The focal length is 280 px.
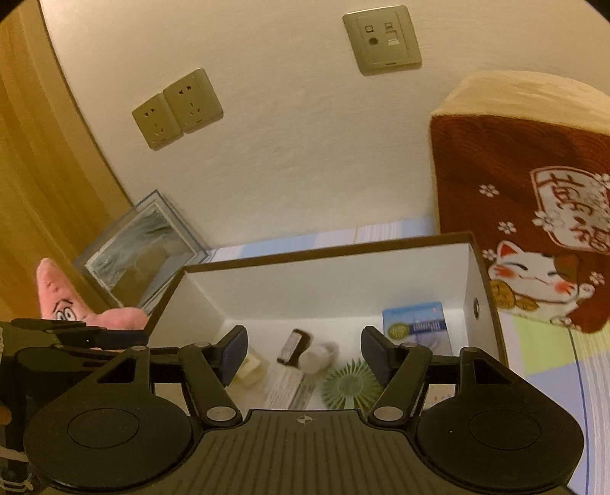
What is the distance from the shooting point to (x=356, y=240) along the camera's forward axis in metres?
0.453

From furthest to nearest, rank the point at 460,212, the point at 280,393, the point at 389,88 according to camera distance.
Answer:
the point at 389,88 → the point at 280,393 → the point at 460,212

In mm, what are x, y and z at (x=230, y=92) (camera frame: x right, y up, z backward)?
(-108, 251, -356)

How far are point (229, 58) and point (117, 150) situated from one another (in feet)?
1.000

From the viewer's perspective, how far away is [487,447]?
4.0 cm

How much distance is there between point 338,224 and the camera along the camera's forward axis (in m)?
0.484

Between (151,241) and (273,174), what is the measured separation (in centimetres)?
26.3

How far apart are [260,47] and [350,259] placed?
309mm

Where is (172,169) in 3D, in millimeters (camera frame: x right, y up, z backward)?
(-240, 173, -464)

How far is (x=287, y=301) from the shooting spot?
0.345 m

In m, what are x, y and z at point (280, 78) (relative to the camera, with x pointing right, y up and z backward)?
(-0.033, 0.254, -0.331)

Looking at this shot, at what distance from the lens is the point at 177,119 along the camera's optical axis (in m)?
0.392

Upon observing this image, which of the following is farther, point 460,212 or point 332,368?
point 332,368

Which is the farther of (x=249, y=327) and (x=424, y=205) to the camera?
(x=424, y=205)

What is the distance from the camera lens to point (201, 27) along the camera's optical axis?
11.17 inches

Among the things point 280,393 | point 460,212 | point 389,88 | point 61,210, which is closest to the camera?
point 460,212

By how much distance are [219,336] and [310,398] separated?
0.617ft

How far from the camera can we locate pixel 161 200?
0.495 m

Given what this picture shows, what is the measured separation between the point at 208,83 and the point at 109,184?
0.311m

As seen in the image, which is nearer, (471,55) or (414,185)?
(471,55)

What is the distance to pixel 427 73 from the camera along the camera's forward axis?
0.934 feet

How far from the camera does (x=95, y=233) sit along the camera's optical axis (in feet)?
1.456

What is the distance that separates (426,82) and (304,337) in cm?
36.2
